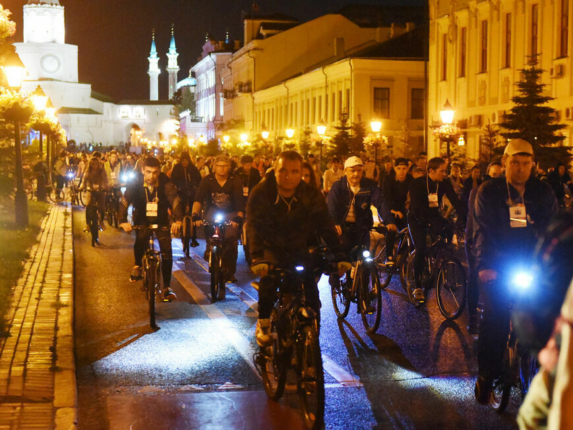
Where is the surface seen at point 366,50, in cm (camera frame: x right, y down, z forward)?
(442, -904, 4906)

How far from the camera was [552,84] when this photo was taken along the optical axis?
1072 inches

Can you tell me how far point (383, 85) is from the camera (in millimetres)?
48498

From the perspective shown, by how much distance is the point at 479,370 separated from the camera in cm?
626

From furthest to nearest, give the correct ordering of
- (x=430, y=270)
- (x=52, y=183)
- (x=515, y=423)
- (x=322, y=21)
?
(x=322, y=21)
(x=52, y=183)
(x=430, y=270)
(x=515, y=423)

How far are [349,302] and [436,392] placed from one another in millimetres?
3054

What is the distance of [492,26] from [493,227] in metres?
27.1

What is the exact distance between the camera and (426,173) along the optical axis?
1124 cm

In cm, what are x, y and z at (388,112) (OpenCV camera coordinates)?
(555, -561, 4881)

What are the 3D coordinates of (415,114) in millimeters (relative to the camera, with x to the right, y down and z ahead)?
(7128, -5546, 49216)

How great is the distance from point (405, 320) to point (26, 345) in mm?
4081

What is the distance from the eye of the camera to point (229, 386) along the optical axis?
6.93 metres

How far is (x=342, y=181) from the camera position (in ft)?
33.2

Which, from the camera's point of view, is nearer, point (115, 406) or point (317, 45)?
point (115, 406)

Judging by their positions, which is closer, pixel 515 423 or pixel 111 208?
pixel 515 423

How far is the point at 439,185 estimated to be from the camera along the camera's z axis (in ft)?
35.2

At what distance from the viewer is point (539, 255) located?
4.60m

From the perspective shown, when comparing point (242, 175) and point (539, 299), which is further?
point (242, 175)

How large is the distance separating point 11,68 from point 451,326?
13.7 metres

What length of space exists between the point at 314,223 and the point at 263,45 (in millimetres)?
68696

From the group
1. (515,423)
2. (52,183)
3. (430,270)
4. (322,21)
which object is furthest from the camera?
(322,21)

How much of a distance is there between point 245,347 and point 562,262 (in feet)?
15.3

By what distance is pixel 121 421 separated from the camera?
6008 mm
